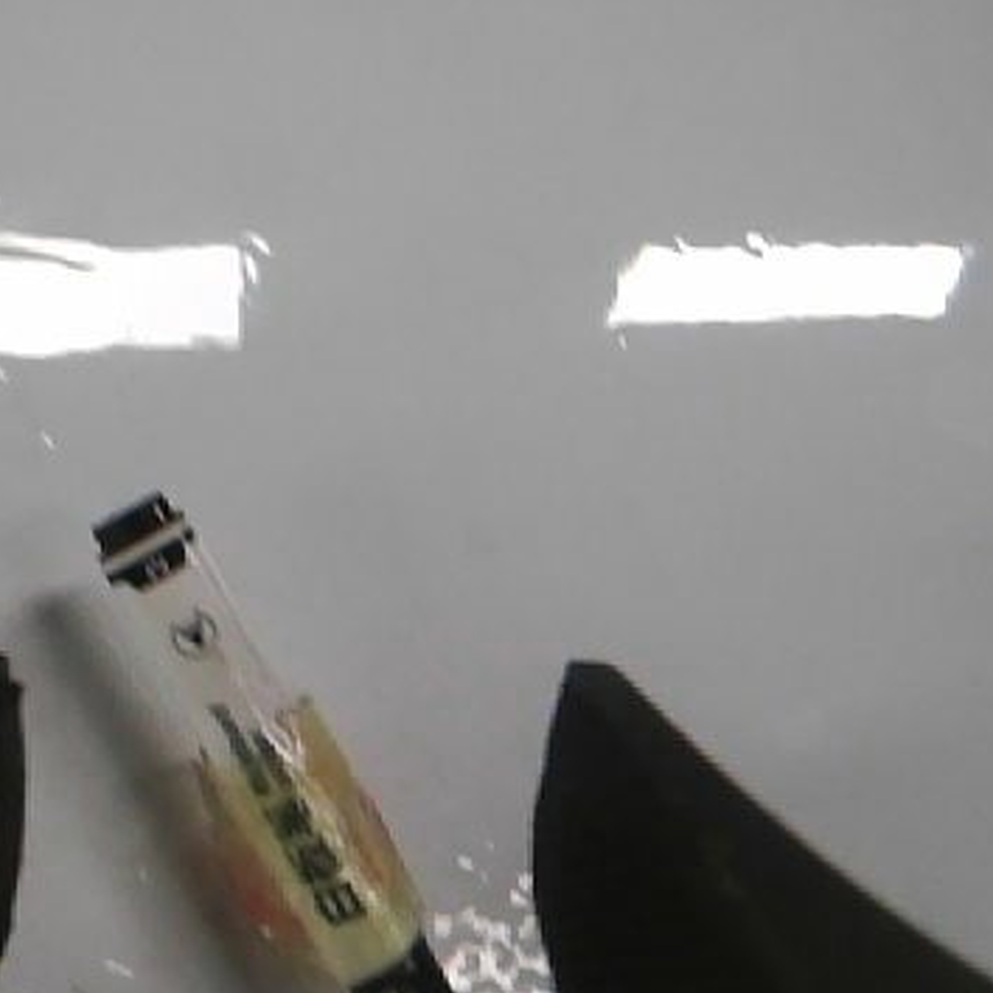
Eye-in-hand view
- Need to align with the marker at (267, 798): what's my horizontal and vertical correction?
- Left 0.2 cm, then down 6.5 cm
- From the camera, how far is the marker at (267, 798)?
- Approximately 21.1 cm
